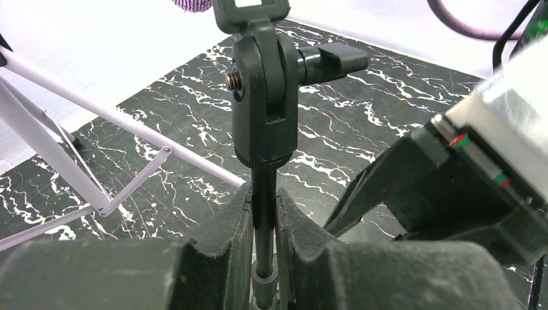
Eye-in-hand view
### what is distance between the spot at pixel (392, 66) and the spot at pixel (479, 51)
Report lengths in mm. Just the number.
178

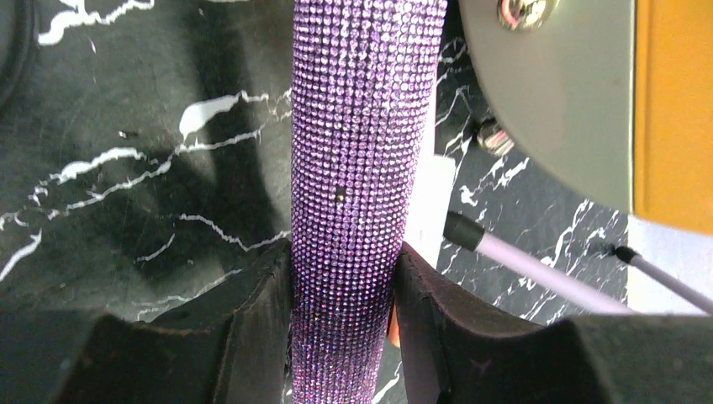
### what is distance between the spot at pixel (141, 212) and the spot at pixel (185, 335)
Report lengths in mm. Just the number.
104

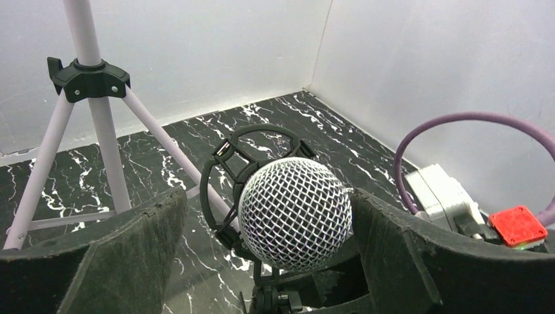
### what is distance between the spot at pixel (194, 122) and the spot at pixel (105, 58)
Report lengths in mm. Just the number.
229

